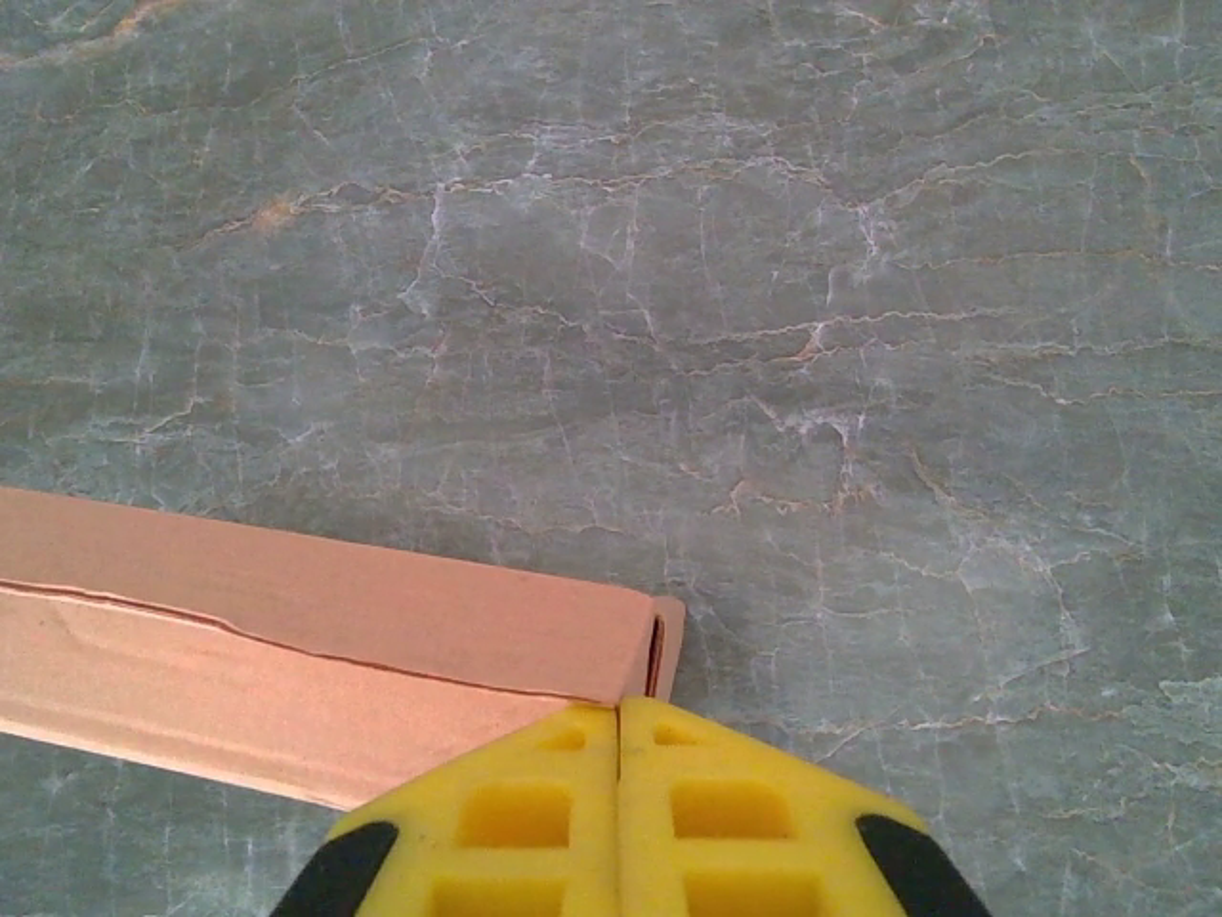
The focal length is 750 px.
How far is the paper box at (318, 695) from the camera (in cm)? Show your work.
Actual span ≈ 4.4 cm
Edges: (302, 797), (343, 544)
Apparent span = √((343 - 302)² + (797 - 544)²) = 256 px
Depth = focal length · actual span / apparent span = 750 · 4.4 / 256 = 12.9 cm
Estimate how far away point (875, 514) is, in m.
0.224
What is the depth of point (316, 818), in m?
0.222
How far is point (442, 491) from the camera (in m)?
0.240
